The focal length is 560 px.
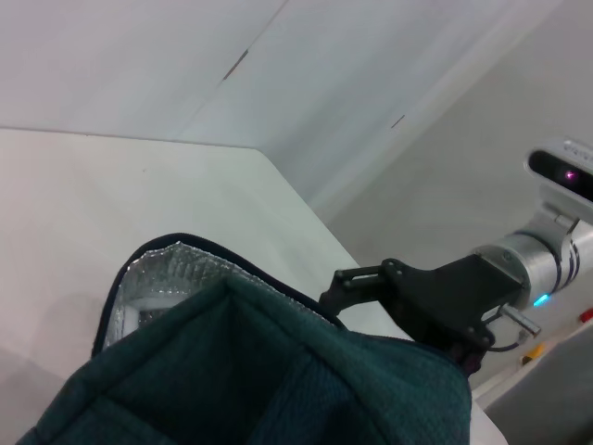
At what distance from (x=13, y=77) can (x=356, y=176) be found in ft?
3.848

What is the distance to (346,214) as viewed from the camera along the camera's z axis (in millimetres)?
1791

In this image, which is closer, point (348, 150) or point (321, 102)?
point (321, 102)

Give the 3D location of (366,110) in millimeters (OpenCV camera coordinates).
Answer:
(150, -226, 1116)

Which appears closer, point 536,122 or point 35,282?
point 35,282

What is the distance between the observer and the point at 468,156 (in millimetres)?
1654

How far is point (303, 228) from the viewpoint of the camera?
2.741 ft

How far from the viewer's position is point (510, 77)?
5.197 feet

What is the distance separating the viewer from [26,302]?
38.4 centimetres

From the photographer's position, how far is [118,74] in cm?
52.4

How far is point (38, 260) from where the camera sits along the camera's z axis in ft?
1.368

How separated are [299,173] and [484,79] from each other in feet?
2.448

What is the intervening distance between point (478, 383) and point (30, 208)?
1544 mm

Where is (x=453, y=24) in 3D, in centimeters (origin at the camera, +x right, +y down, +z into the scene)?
(29.6, -36.4, 103.3)

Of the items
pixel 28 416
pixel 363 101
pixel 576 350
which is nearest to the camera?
pixel 28 416

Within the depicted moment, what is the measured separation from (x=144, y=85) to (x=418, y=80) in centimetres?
75.9

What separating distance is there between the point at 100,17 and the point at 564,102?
1.433 metres

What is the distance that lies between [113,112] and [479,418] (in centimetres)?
64.1

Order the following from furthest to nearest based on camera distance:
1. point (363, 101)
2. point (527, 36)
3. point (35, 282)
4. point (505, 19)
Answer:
1. point (527, 36)
2. point (505, 19)
3. point (363, 101)
4. point (35, 282)

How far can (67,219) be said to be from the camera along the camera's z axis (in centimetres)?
47.2

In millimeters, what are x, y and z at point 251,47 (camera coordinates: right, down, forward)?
(-44, -199, 636)

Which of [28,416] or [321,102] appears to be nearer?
[28,416]

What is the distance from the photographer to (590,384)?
0.829m
